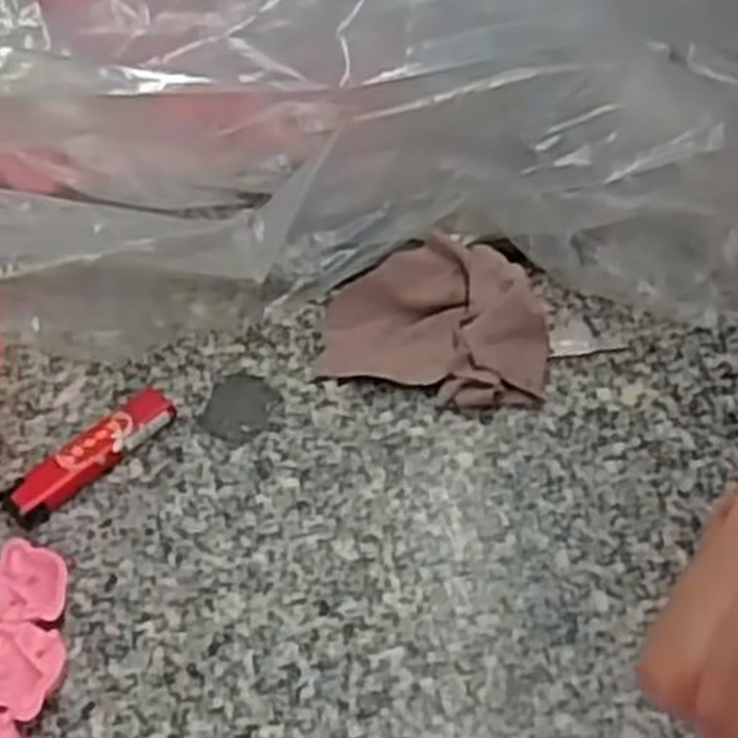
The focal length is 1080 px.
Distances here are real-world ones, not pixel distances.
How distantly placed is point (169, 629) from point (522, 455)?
0.154 meters

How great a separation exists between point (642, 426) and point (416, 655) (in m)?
0.141

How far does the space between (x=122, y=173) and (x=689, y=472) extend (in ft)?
0.902

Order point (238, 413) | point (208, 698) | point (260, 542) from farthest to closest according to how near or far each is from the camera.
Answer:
point (238, 413), point (260, 542), point (208, 698)

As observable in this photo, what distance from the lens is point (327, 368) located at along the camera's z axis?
1.541 feet

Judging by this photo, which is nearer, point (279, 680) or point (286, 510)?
point (279, 680)

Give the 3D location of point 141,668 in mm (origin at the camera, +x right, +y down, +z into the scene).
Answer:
(-79, 104, 382)

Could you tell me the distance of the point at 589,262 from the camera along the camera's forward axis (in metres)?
0.508

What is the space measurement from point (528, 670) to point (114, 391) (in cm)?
21.0

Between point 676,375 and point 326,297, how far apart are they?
6.25 inches

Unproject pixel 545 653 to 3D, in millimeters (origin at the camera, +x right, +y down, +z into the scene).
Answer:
(62, 100, 383)

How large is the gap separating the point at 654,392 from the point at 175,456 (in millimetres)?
204

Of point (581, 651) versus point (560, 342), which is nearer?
point (581, 651)

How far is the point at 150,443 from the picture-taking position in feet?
1.461

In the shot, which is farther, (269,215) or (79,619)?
(269,215)

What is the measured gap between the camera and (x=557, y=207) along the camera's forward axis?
1.536 feet

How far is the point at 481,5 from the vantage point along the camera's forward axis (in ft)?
1.407

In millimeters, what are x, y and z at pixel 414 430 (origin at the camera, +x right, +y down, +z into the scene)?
(19, 26, 451)

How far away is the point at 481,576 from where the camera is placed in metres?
0.404

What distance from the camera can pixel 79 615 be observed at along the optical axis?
0.397 meters

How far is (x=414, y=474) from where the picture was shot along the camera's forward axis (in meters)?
0.436

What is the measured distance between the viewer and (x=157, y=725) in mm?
369

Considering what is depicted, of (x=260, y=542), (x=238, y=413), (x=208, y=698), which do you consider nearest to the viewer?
(x=208, y=698)
